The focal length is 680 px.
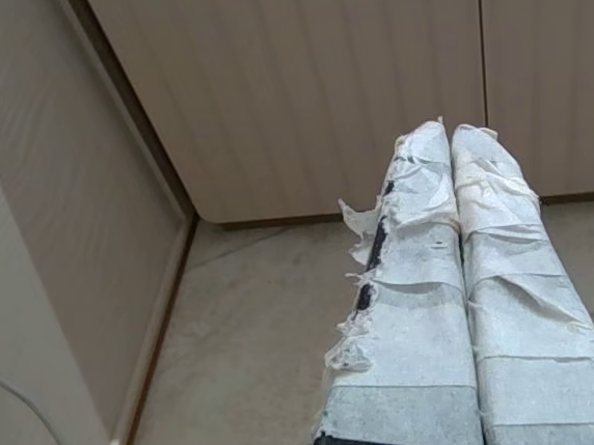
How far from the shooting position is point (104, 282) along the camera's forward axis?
2.760ft

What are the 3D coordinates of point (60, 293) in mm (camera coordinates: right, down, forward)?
(-242, 72, 752)

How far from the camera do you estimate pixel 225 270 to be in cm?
101.6

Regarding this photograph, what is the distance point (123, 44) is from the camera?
0.790 metres

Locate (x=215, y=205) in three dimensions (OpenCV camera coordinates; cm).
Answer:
(-11.2, -2.6, 100.0)

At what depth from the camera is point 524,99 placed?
77.4cm

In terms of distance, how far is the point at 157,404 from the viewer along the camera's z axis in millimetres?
891

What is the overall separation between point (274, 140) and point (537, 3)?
0.369 meters

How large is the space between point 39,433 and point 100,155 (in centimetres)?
32.1

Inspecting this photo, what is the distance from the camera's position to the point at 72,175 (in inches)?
30.95

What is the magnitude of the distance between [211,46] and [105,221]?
248mm

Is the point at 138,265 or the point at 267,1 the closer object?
the point at 267,1

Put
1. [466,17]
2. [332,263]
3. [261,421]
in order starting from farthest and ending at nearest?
[332,263]
[261,421]
[466,17]

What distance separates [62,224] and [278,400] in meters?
0.325

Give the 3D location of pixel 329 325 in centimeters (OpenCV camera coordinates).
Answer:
(4.7, 13.5, 90.8)

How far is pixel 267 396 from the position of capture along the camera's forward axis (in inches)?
33.75

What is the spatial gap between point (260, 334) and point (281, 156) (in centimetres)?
23.9

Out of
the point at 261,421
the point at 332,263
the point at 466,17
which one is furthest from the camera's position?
the point at 332,263

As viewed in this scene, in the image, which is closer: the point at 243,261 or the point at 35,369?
the point at 35,369

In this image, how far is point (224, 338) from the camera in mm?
932

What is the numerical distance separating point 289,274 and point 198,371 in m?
0.180

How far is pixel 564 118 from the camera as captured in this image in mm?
790

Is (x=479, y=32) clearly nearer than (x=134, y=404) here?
Yes
